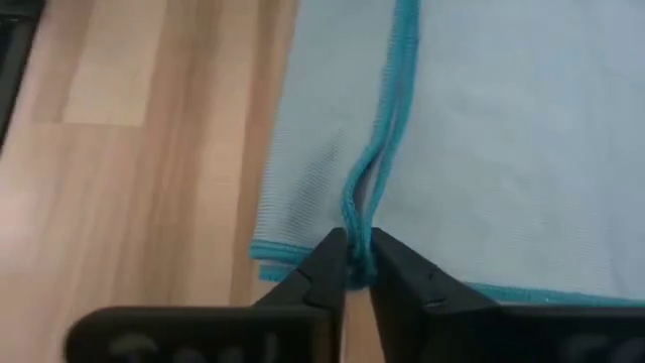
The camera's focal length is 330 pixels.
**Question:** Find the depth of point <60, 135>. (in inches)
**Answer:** It's 5 inches away.

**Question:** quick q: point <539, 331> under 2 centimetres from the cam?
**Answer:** no

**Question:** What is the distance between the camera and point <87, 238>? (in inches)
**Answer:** It's about 5 inches away.

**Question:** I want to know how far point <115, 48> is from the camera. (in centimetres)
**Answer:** Estimated at 15 centimetres.

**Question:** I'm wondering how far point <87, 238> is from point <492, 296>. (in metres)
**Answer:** The distance is about 0.16 metres.

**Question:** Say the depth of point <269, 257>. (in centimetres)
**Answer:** It's roughly 13 centimetres from the lens.

